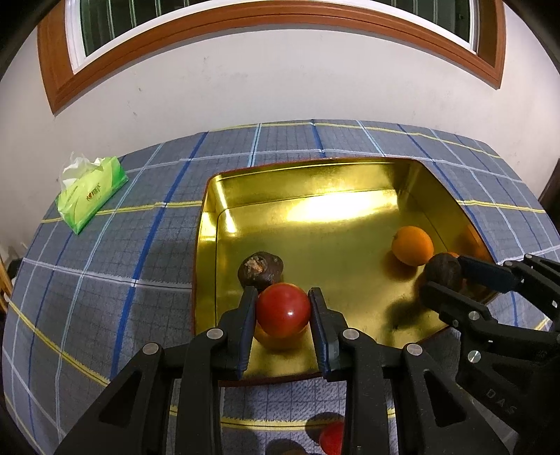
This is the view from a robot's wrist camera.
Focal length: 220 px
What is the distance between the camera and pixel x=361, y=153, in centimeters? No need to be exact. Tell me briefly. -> The distance between the lens and pixel x=361, y=153 is 30 cm.
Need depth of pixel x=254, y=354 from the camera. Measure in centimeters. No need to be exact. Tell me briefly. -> Pixel x=254, y=354 lies at roughly 14 cm from the camera.
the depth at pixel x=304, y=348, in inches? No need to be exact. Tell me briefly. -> The depth of pixel x=304, y=348 is 6 in.
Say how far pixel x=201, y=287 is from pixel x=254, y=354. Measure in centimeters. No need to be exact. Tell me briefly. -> The distance of pixel x=201, y=287 from pixel x=254, y=354 is about 6 cm.
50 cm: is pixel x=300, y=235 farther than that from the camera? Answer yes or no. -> No
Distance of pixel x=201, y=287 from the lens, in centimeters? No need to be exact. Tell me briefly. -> In this image, the depth of pixel x=201, y=287 is roughly 13 cm.
